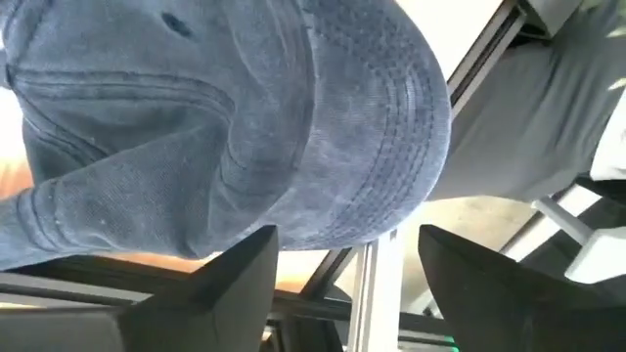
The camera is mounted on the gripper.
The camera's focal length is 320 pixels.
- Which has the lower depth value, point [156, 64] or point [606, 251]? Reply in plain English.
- The closer one is point [156, 64].
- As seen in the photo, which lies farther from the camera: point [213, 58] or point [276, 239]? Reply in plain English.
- Probably point [213, 58].
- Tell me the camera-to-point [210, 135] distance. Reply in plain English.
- About 5.7 inches from the camera.
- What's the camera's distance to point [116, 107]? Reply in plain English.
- It's about 5.5 inches away.
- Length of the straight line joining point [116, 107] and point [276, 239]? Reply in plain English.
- It comes to 3.8 inches.
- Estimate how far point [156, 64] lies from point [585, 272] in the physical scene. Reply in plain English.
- approx 21.3 inches
